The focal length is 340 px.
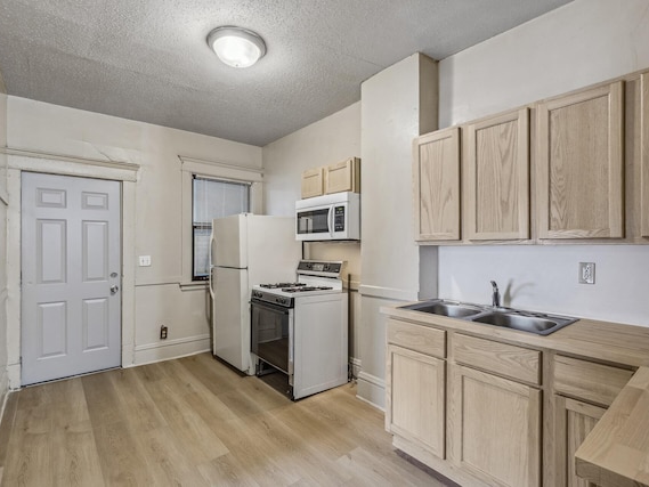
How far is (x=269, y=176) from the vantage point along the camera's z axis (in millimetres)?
4618

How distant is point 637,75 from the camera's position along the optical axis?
1.52m

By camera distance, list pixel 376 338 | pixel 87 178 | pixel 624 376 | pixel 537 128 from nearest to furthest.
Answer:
1. pixel 624 376
2. pixel 537 128
3. pixel 376 338
4. pixel 87 178

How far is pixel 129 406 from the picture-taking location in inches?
110

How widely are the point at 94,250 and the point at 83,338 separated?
90 cm

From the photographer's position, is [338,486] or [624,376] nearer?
[624,376]

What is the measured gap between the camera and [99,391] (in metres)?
3.05

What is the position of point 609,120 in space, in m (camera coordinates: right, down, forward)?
(1.31, -0.57, 1.59)

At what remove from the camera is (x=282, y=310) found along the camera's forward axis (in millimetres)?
2971

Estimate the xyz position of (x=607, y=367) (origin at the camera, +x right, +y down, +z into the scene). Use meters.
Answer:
(1.11, 0.49, 1.36)

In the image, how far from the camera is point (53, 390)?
3068 millimetres

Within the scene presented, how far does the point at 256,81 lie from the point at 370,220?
1539mm

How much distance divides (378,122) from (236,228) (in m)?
1.74

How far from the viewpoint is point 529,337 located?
5.15 feet

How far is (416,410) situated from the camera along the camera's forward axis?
203cm

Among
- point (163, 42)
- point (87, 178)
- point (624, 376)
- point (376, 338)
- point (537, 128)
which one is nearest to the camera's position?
point (624, 376)

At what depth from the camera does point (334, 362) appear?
10.5ft

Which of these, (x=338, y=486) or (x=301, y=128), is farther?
(x=301, y=128)

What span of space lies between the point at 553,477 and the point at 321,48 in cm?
276

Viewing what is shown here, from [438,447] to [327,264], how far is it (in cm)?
194

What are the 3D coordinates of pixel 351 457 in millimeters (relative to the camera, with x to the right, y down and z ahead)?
(172, 1352, 2146)

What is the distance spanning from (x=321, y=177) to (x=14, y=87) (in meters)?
2.83

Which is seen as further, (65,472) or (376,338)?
(376,338)
